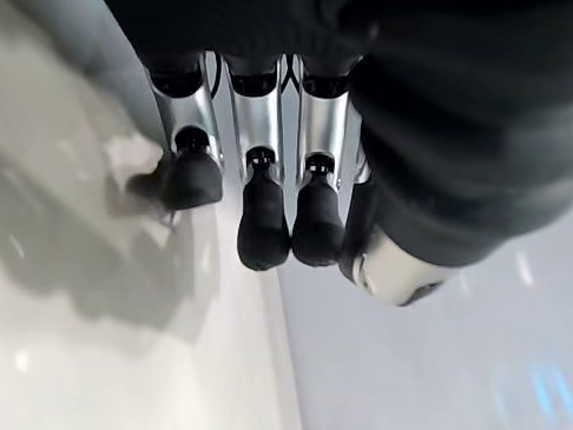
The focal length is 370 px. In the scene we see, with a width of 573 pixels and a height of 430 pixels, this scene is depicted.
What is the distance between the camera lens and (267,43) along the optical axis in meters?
0.067

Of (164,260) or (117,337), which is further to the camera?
(164,260)

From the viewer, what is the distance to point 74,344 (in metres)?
0.064

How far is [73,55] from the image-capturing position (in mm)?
84

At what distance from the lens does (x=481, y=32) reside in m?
0.044

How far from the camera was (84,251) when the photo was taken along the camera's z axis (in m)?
0.072

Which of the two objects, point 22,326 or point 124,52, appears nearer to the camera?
point 22,326

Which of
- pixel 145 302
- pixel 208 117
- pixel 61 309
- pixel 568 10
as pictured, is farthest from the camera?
pixel 208 117

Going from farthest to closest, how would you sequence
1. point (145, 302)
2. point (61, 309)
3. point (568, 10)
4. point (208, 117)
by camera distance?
point (208, 117), point (145, 302), point (61, 309), point (568, 10)

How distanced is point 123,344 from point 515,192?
80mm

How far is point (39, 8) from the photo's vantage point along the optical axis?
3.01 inches

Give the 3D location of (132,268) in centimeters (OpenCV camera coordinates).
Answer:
(-3.6, 1.3, 8.9)

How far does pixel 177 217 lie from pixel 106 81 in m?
0.045

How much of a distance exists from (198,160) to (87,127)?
0.141ft

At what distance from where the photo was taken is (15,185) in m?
0.059

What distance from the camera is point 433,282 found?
103 millimetres

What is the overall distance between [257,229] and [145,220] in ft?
0.135

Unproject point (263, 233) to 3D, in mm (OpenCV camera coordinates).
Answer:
(-8, 7, 129)

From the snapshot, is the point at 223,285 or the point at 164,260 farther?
the point at 223,285

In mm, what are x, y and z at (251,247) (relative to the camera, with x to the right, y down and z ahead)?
(-12, 12, 129)

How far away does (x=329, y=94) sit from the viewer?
0.384 ft

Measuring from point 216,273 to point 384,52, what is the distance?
117 mm

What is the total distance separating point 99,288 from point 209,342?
2.40 inches
